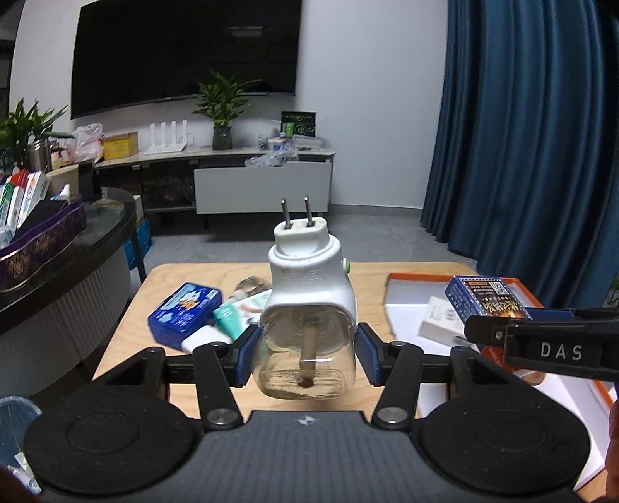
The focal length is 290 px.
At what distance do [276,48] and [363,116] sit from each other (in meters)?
0.649

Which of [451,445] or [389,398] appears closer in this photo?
[451,445]

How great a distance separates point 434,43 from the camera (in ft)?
4.160

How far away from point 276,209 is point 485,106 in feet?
3.848

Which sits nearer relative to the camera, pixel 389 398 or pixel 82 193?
pixel 389 398

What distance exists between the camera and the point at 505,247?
1130 mm

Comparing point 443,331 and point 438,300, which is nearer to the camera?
point 443,331

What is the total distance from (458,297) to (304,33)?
168.7cm

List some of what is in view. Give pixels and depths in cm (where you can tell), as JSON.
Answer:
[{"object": "white plug-in vaporizer", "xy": [309, 305], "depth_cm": 13.9}, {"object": "dark counter", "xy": [58, 271]}, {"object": "wooden table", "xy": [370, 290], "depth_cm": 41.6}, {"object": "blue tin", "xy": [185, 311], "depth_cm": 29.7}, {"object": "card box", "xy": [485, 296], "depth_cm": 17.9}, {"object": "white charger", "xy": [204, 342]}]

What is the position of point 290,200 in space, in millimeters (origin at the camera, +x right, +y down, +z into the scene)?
(-77, -291, 1263)

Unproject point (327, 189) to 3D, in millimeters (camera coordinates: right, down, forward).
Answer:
(89, -345, 1262)

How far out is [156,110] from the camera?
51.04 inches

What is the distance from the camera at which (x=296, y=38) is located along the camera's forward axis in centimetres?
119.8

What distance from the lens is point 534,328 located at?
3.58 inches

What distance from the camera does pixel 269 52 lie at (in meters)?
1.221

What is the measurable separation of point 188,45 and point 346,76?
907mm

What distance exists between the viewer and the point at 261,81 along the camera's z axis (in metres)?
1.298

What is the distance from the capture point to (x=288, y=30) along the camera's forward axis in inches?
45.88
